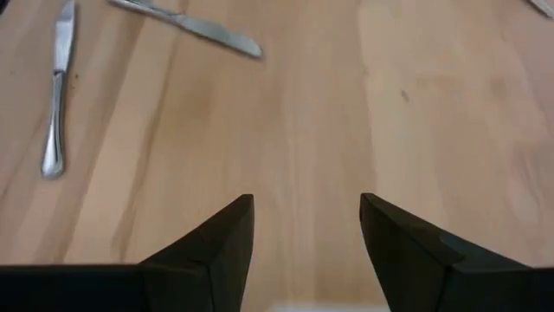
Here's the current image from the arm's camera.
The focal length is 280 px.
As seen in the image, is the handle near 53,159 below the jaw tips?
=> No.
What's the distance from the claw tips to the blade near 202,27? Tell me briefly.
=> roughly 26.7 cm
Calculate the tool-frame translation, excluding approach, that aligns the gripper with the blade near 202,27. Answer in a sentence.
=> Aligning the claw with the blade near 202,27 in the gripper's frame takes 9.3 cm left and 8.2 cm up.
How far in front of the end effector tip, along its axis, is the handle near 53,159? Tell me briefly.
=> Around 13.0 cm forward.
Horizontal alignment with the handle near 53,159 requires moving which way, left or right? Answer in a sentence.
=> That's left.
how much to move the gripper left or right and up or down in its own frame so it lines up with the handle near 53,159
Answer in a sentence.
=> The gripper should go 20.8 cm left and 3.1 cm down.
